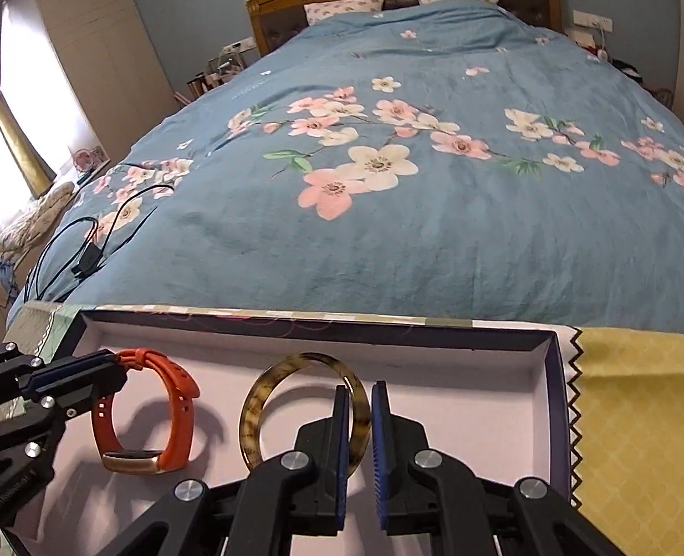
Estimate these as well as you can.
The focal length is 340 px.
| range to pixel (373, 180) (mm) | 375 |
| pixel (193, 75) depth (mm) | 2130 |
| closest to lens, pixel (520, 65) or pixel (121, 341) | pixel (121, 341) |
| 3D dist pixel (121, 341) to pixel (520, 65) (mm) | 1063 |
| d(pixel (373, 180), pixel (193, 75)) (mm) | 2597 |
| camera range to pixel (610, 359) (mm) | 116 |
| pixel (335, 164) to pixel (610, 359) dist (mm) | 359 |
